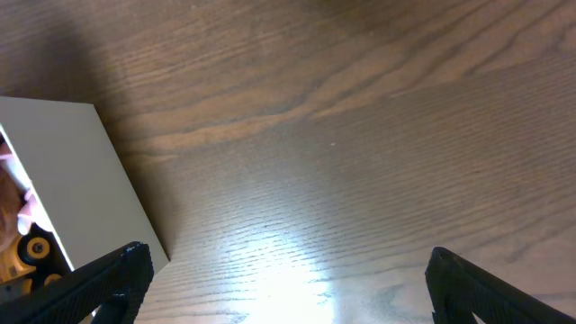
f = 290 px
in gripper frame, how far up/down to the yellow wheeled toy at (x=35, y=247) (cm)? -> 11.7 centimeters down
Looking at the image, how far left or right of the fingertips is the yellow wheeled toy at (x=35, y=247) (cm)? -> 23.6 centimeters left
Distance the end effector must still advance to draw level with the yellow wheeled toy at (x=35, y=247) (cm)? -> 14.0 centimeters
